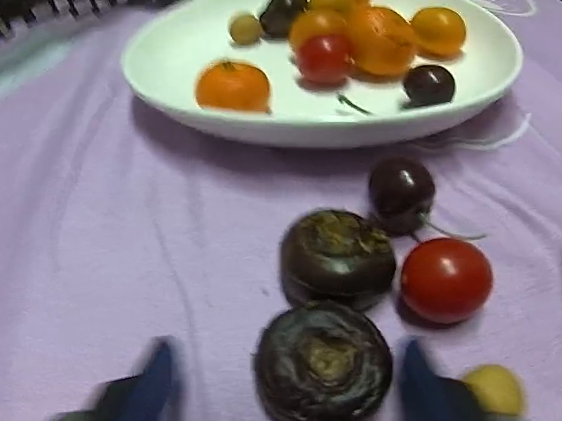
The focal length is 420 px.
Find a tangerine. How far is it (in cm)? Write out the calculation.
Position in the image: (239, 86)
Edge pixels: (196, 82), (270, 88)
Size in pixels = √((270 - 196)² + (88 - 82)²) = 74 px
Physical size ≈ 3.7 cm
Distance from the camera = focal length × physical size / size in pixels = 420 × 3.7 / 74 = 21.0 cm
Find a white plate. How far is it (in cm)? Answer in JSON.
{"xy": [175, 46], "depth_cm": 27.5}
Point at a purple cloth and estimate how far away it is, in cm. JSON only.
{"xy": [50, 228], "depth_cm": 18.3}
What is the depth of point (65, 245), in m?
0.175
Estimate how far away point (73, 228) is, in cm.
18.2
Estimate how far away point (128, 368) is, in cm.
13.4
